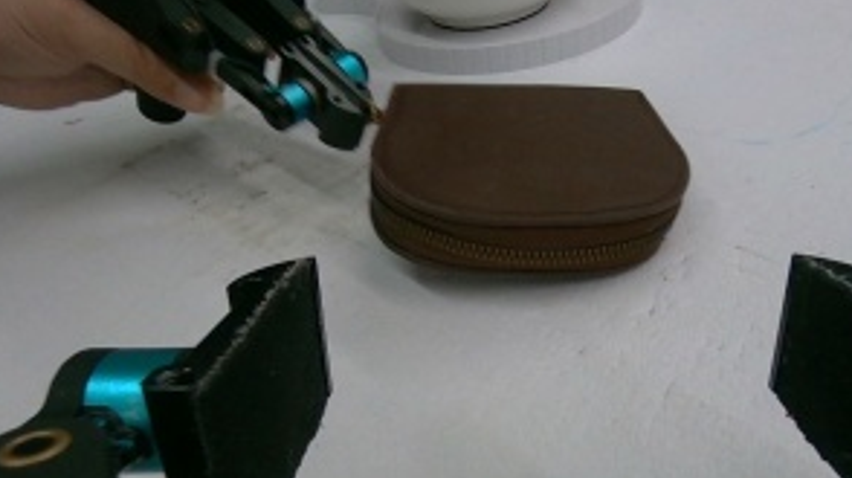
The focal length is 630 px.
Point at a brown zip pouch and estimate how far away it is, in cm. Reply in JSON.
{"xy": [528, 178], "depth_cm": 20.8}
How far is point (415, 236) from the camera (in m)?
0.207
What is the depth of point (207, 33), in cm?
23.3
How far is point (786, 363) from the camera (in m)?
0.106
